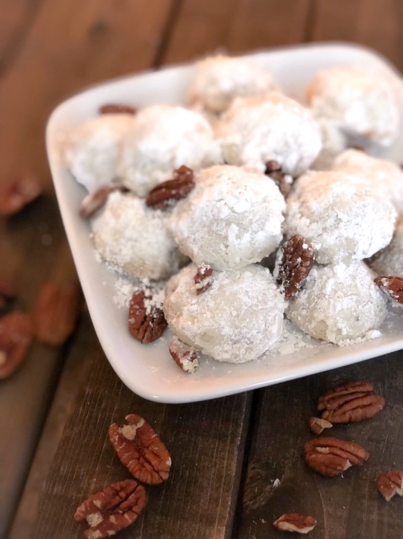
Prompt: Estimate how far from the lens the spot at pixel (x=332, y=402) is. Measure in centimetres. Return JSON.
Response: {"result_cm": 24.4}

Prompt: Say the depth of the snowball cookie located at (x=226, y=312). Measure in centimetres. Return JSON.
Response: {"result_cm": 23.2}

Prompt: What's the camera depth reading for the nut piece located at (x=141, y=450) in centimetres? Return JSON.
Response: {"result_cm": 24.1}

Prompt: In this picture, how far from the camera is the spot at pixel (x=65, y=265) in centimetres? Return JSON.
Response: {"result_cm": 31.0}

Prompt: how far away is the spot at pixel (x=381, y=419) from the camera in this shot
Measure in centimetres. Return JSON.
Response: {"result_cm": 24.3}

